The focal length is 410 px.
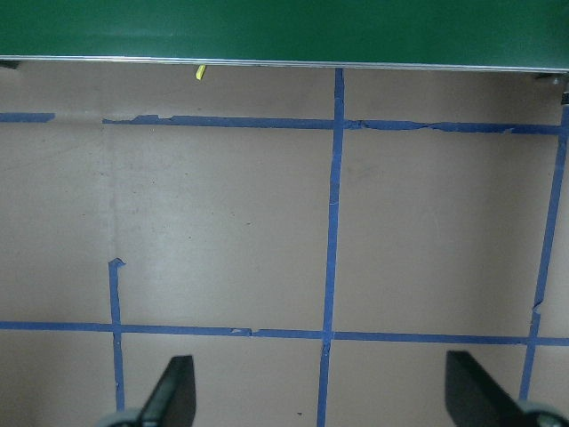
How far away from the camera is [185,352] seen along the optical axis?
491 mm

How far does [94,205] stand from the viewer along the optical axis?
1.505ft

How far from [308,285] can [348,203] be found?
0.10 metres

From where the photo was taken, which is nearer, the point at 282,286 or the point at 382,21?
the point at 382,21

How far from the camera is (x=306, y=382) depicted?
496 millimetres

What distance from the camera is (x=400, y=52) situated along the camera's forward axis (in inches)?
14.08

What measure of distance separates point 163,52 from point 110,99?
11.2 centimetres

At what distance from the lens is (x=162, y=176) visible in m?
0.45

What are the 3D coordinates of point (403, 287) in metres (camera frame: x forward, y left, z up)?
(0.472, -0.132, -0.086)

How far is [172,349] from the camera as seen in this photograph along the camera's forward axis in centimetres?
49.0

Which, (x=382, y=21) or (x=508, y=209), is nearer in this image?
(x=382, y=21)

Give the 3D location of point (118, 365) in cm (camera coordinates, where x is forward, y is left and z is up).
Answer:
(49.5, 20.4, -18.4)

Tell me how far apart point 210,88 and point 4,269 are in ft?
1.04

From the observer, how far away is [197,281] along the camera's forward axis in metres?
0.47

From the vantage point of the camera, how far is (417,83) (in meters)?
0.43

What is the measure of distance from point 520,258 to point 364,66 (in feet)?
0.94

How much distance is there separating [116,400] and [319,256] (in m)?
0.31

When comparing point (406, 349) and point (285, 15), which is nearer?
point (285, 15)

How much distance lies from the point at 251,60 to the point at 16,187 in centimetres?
30.5

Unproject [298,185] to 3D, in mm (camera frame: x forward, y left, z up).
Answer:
(452, -11, 30)

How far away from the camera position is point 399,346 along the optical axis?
19.12 inches
